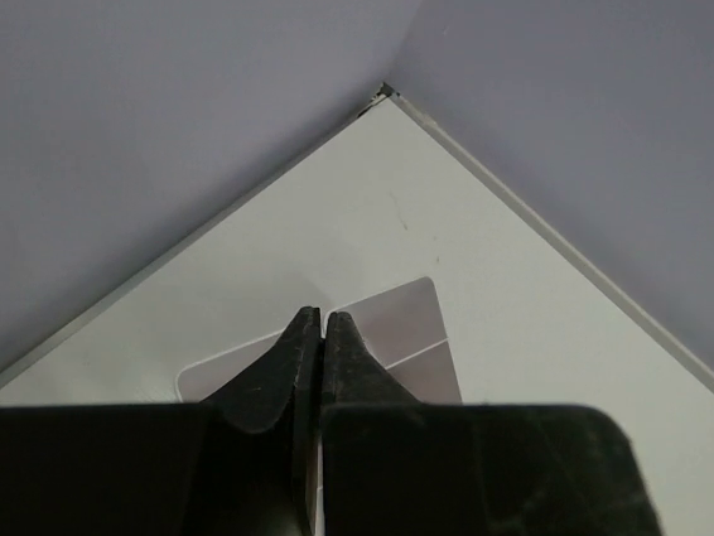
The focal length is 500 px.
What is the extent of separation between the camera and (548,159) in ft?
1.931

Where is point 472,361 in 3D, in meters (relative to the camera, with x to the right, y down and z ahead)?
(0.117, 0.095, 0.504)

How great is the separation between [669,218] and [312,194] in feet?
1.281

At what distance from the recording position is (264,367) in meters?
0.099

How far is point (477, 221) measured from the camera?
23.23 inches

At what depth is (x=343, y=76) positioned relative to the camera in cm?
52.5

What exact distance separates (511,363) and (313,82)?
349mm

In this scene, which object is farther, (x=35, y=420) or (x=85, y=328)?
(x=85, y=328)

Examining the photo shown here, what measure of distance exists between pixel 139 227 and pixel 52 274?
0.254 feet

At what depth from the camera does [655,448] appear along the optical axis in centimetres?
53.4

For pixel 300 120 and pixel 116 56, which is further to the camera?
pixel 300 120

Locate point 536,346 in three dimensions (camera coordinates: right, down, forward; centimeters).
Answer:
(19.5, 8.5, 53.9)

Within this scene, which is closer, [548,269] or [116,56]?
[116,56]

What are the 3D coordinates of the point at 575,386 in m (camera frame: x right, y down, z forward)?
(0.236, 0.128, 0.534)

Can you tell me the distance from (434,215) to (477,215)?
2.36 inches

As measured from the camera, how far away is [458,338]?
20.10 inches

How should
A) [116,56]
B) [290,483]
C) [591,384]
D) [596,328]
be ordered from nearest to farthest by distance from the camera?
[290,483]
[116,56]
[591,384]
[596,328]

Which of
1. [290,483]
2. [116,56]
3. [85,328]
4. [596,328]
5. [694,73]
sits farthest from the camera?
[596,328]

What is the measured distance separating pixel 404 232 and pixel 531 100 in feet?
0.678

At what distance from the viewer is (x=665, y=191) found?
1.721 ft

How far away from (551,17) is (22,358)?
22.28 inches

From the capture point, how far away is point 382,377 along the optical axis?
0.093 meters

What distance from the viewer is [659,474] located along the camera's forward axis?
1.706 feet
